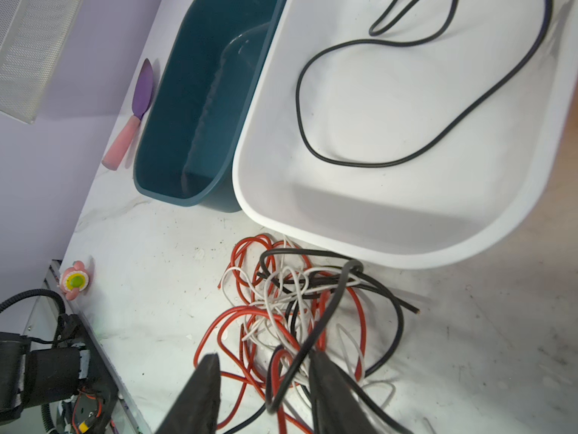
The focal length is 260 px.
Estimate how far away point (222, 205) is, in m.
0.23
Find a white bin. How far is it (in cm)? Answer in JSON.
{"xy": [374, 251], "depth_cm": 11.8}
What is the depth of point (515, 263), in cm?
13.7
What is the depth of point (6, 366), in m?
0.28
